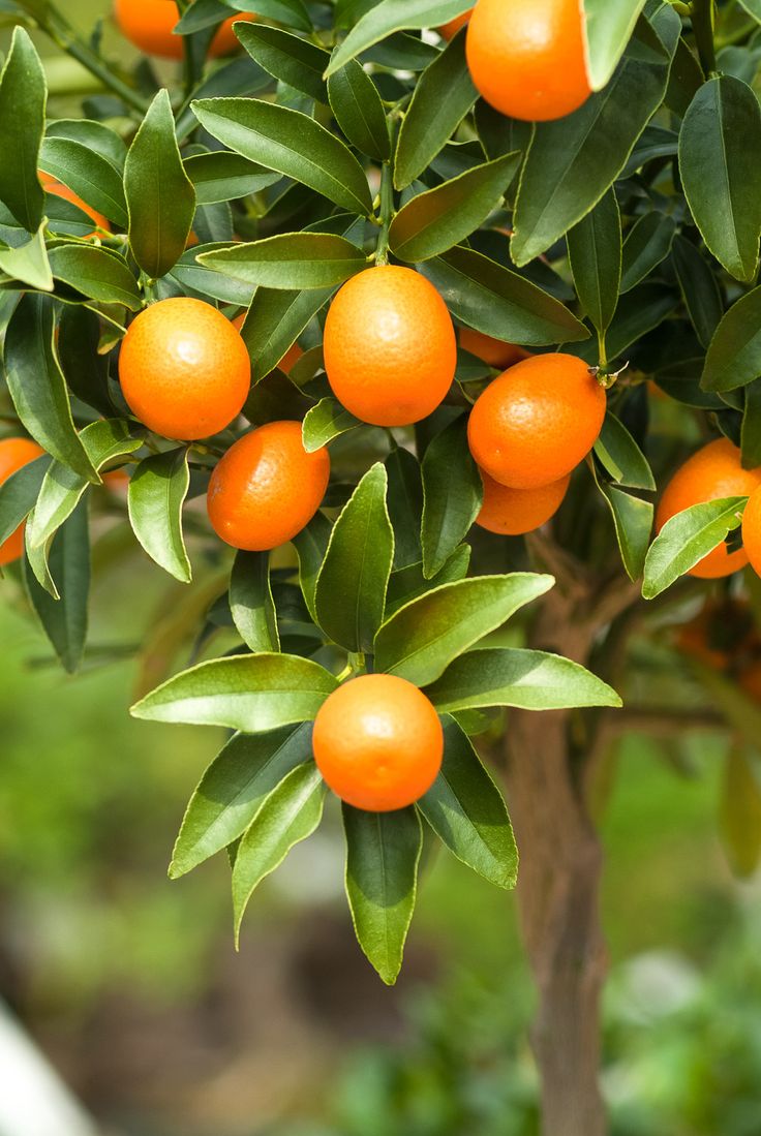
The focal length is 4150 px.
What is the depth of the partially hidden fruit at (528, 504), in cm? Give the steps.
Opposite edges: (481, 500), (562, 502)
Real size ≈ 1.8 cm
Size in the image = √((562 − 481)² + (502 − 500)²) = 81 px
Distance = focal length × real size / size in the image = 4150 × 1.8 / 81 = 92.2 cm
